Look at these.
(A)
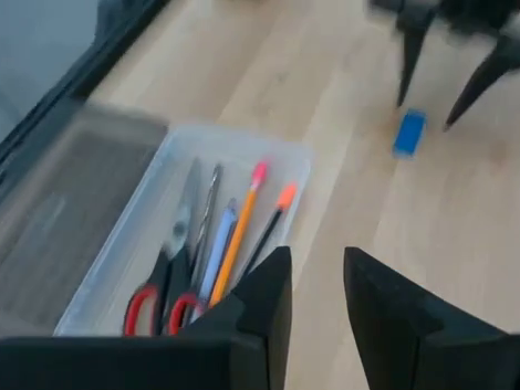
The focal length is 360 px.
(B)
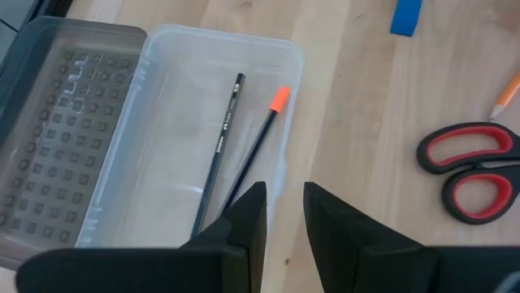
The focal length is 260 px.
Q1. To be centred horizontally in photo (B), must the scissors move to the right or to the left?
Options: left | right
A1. left

